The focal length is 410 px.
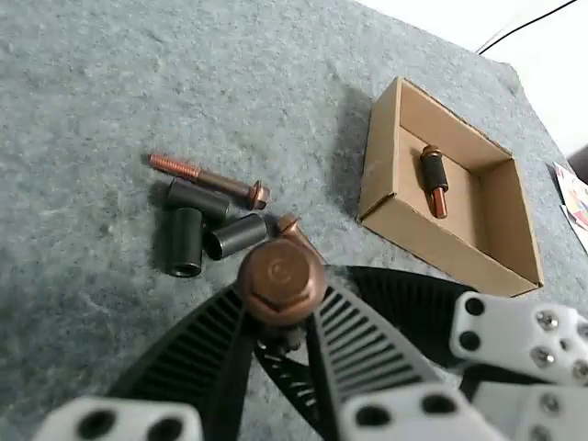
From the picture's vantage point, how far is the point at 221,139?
25.7 cm

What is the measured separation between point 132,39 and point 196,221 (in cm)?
13.2

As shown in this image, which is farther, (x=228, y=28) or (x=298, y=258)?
(x=228, y=28)

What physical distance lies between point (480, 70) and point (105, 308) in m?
0.509

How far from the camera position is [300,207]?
0.263 m

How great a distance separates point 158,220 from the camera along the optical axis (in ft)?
0.700

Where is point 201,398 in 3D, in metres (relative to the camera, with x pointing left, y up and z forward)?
(0.018, -0.034, 0.081)

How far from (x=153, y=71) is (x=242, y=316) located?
0.202 meters

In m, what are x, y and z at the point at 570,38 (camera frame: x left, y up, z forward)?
(-0.469, 0.313, 0.703)

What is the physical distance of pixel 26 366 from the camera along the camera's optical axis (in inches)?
6.32

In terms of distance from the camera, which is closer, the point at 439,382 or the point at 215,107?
the point at 439,382

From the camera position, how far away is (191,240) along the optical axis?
20.8 cm

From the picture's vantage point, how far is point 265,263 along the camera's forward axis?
104 millimetres

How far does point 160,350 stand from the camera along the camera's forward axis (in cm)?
9.3

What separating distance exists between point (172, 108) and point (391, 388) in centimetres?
21.8

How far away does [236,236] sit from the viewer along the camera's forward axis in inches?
8.83

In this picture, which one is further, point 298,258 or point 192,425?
point 298,258

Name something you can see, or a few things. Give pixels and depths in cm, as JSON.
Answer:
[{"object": "copper bolt", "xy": [280, 272], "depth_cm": 10.2}]
